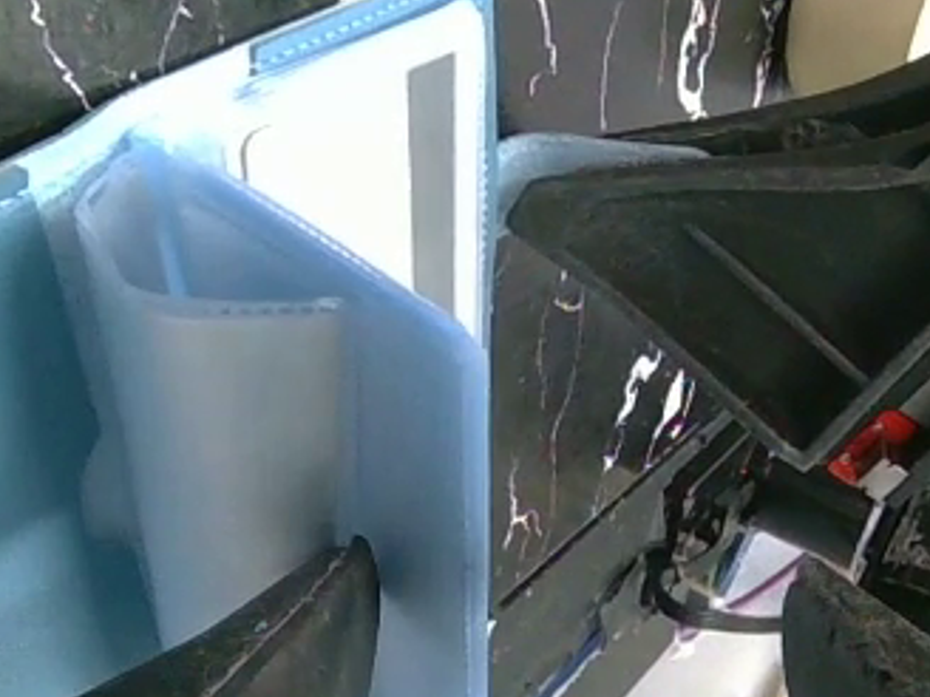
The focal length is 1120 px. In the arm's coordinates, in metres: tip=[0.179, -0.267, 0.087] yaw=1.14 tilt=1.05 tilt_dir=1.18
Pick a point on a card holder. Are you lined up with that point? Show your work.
Card holder: pixel (35, 423)
Where the gripper would land if lowered straight down: (186, 376)
Gap right in the image ≈ -0.025 m
Gap up in the image ≈ 0.013 m (measured in the arm's xy plane; from this camera angle, the point appears below the landing spot)
Image right, in the arm's axes = (cos(yaw), sin(yaw)) = (cos(1.14), sin(1.14)) = (0.418, 0.909)
Image up, in the arm's axes = (-sin(yaw), cos(yaw)) = (-0.909, 0.418)
Move = gap right × image right + gap up × image up = -0.025 × (0.418, 0.909) + 0.013 × (-0.909, 0.418) = (-0.022, -0.017) m
Goal = tip + move = (0.179, -0.267) + (-0.022, -0.017) = (0.157, -0.284) m
Length of the move = √((-0.022)² + (-0.017)²) = 0.028 m
Lined up (within 0.02 m)? 0.028 ≥ 0.02, so no
